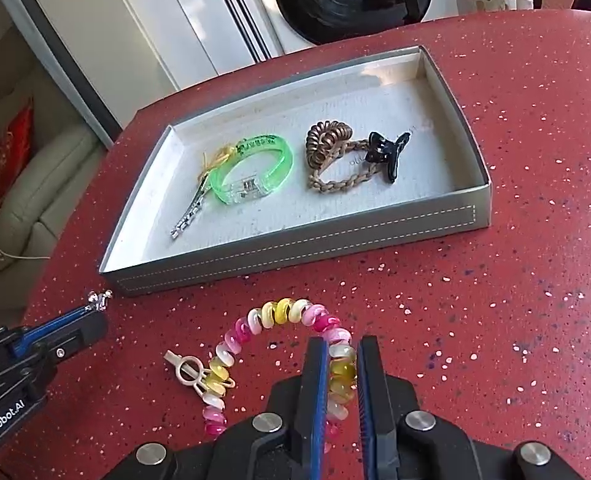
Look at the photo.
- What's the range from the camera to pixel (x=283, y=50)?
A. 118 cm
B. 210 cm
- A
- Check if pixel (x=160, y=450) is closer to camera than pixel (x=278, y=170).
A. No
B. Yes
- B
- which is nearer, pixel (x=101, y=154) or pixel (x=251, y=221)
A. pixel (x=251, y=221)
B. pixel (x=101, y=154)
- A
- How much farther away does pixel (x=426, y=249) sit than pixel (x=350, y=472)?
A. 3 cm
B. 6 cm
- B
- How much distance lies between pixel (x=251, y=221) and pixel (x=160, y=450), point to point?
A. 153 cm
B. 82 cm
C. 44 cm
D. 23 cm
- D
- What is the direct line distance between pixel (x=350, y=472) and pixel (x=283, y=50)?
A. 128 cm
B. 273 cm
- A
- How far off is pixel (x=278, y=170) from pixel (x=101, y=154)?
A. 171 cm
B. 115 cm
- B
